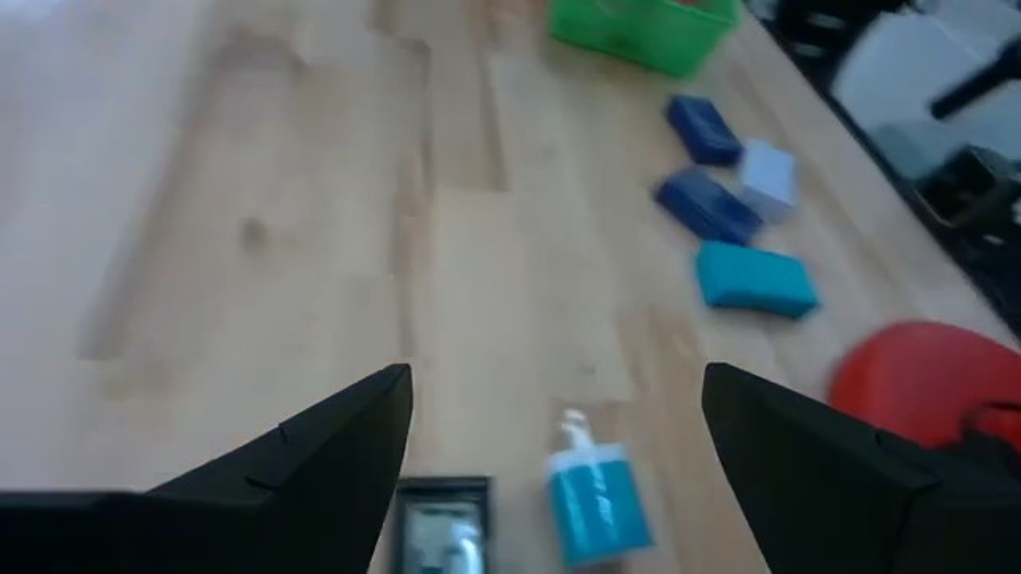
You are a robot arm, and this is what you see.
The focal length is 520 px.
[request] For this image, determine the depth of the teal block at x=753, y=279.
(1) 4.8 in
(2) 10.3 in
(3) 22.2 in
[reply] 2
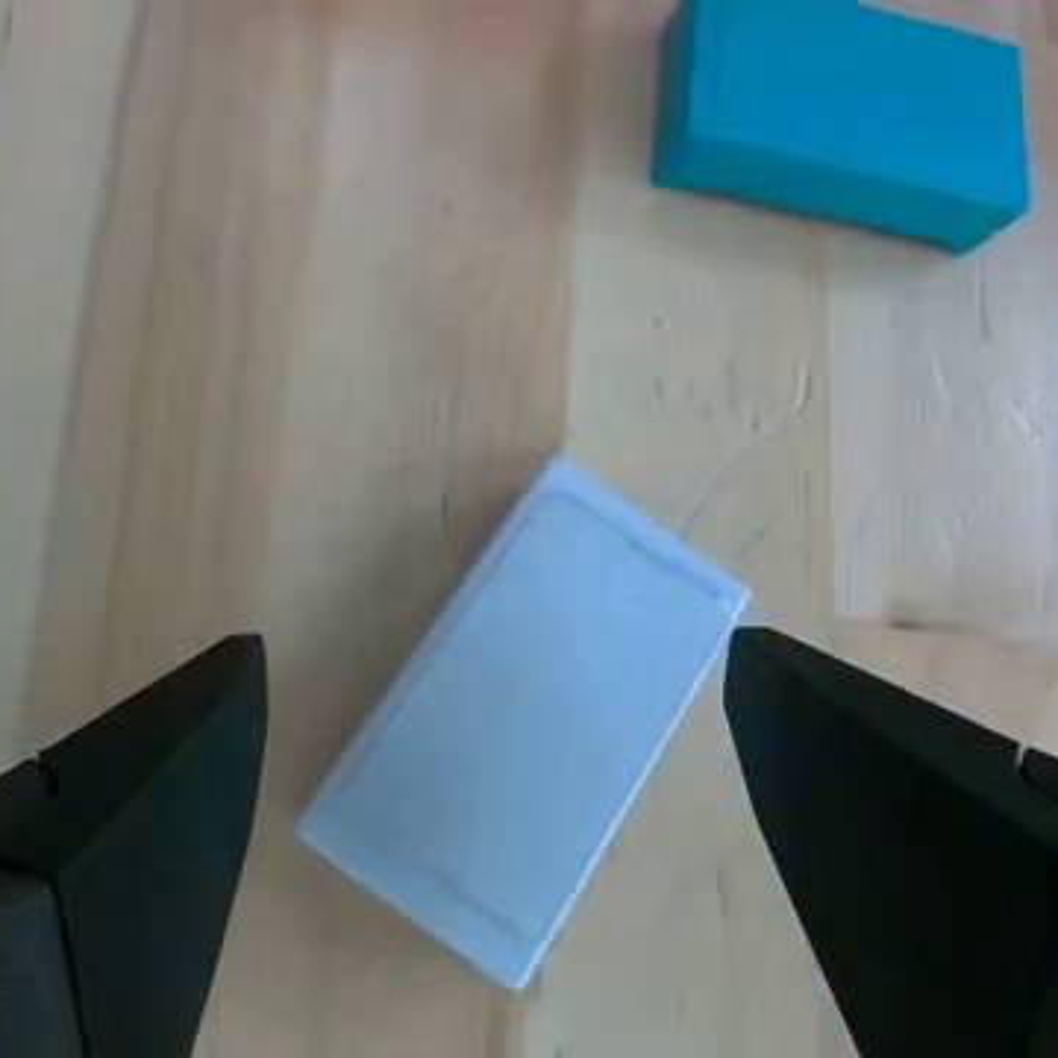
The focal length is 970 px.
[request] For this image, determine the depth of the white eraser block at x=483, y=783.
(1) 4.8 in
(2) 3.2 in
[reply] 1
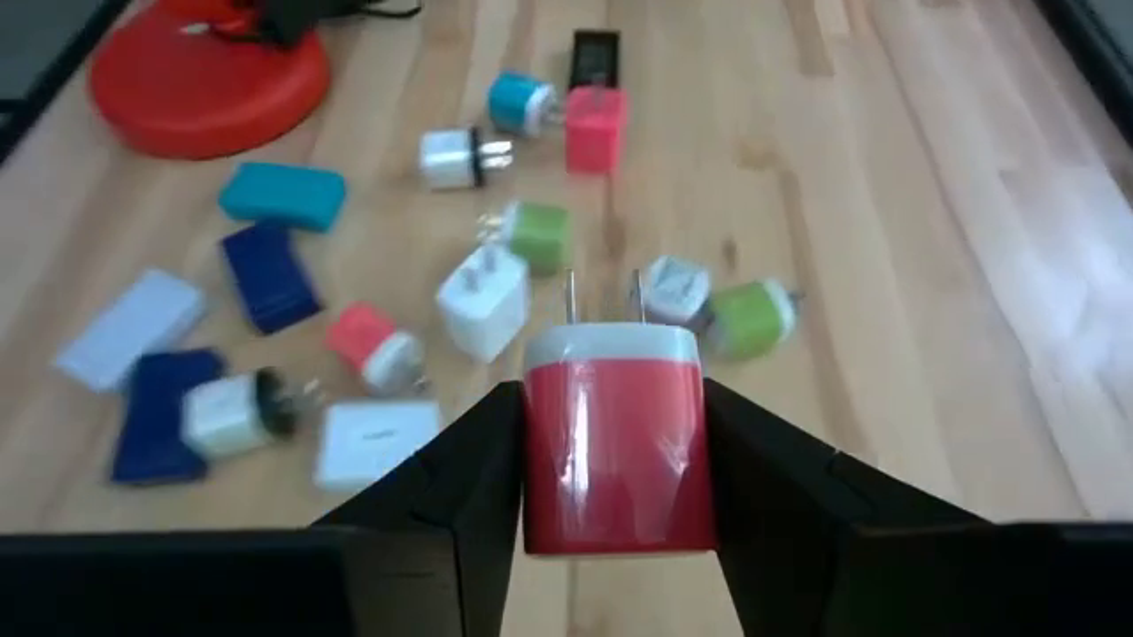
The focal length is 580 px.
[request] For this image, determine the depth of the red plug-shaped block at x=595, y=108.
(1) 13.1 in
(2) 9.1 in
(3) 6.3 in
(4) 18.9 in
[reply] 1
